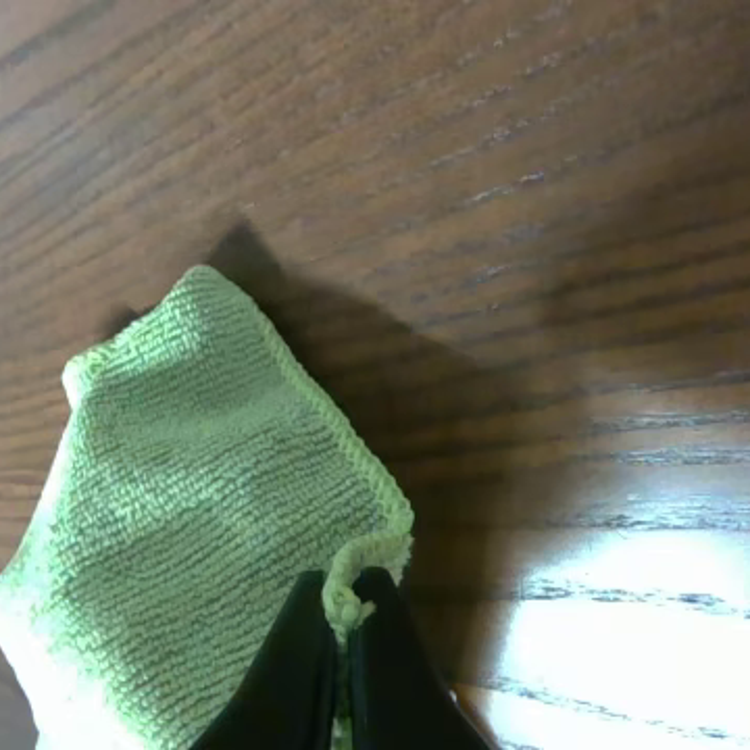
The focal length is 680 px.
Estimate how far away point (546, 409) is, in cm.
12.3
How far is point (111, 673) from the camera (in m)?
0.122
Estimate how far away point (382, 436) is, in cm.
14.6
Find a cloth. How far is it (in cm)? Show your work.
Location: (221, 490)
Edges: (4, 650), (333, 404)
Size in pixels = √((333 − 4)² + (650 − 404)²) = 411 px
Real size ≈ 8.4 cm
Depth = focal length × real size / size in pixels = 680 × 8.4 / 411 = 13.9 cm
